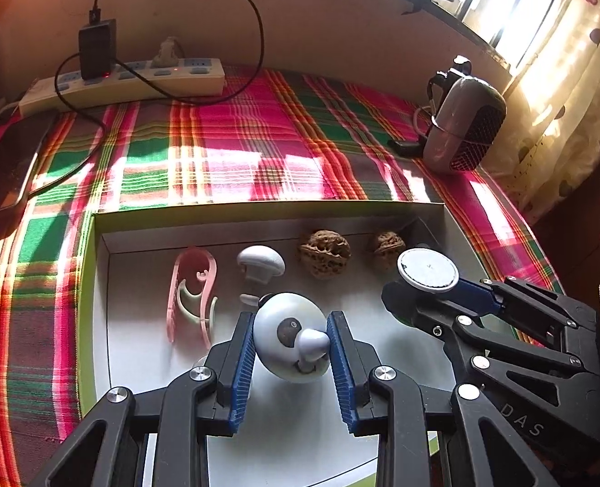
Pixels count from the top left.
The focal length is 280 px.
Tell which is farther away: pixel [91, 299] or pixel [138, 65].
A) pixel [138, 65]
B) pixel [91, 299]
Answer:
A)
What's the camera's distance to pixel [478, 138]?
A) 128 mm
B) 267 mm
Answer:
B)
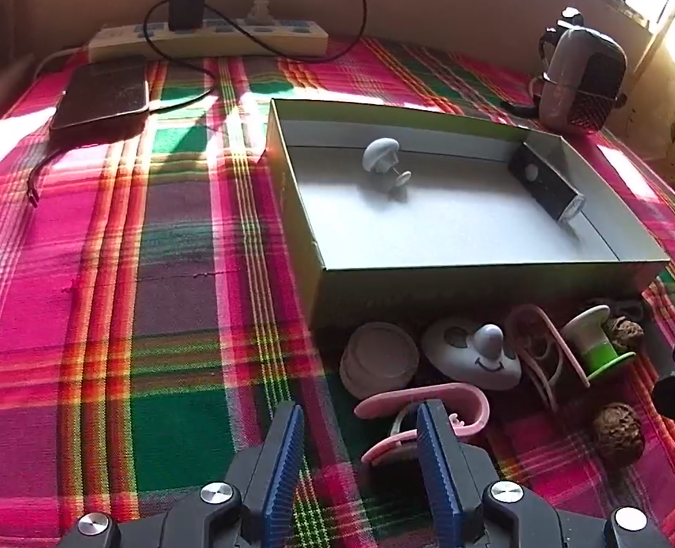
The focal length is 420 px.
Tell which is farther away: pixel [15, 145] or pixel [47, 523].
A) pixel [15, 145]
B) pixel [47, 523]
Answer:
A)
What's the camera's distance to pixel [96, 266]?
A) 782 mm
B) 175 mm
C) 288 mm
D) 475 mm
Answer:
B)
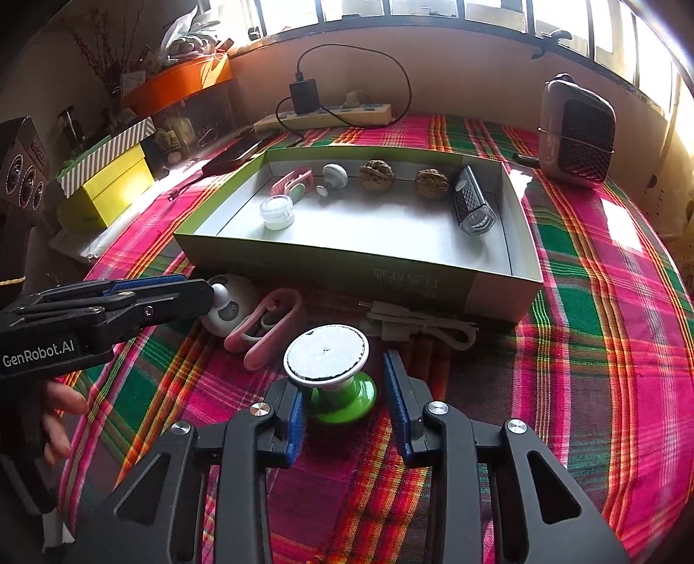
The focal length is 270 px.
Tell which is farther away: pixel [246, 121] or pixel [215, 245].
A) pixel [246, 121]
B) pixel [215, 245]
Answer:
A)
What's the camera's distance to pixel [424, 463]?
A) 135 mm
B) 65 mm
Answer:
B)
